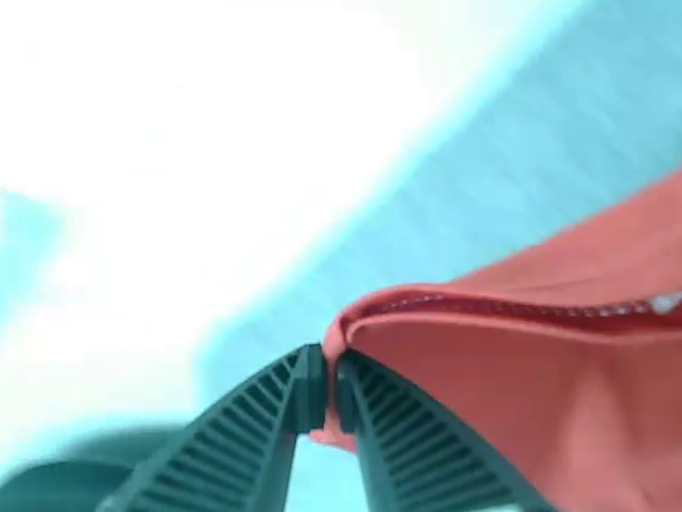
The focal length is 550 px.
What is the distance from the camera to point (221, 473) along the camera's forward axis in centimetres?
9.2

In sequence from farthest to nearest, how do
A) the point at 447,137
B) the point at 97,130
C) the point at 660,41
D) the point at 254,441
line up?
the point at 447,137 > the point at 97,130 > the point at 660,41 > the point at 254,441

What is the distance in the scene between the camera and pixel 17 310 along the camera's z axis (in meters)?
0.571

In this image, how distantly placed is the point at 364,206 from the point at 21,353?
1.350 feet

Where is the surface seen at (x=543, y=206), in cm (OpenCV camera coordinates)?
(15.0, -3.7, 40.7)

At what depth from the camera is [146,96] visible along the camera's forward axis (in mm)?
435

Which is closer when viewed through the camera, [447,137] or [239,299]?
[447,137]

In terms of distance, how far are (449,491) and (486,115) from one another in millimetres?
429

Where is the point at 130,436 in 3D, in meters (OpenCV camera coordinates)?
(-0.297, 0.255, 0.789)

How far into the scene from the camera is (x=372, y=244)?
20.64 inches

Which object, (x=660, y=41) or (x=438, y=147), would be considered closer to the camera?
(x=660, y=41)

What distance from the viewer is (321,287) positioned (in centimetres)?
55.9

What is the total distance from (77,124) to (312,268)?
0.823 ft

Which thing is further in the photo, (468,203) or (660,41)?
(468,203)

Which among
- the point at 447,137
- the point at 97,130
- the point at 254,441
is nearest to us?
the point at 254,441

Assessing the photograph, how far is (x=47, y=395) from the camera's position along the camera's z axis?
682 mm

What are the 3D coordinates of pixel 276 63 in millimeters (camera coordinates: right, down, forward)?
(-51, -153, 444)

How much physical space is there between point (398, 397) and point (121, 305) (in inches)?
21.56

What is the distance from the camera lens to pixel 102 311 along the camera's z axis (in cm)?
59.9

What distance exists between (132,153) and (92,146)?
3.0cm

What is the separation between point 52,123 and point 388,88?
27.2 centimetres

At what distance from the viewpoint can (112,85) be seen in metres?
0.421

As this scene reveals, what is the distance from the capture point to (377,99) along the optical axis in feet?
1.616
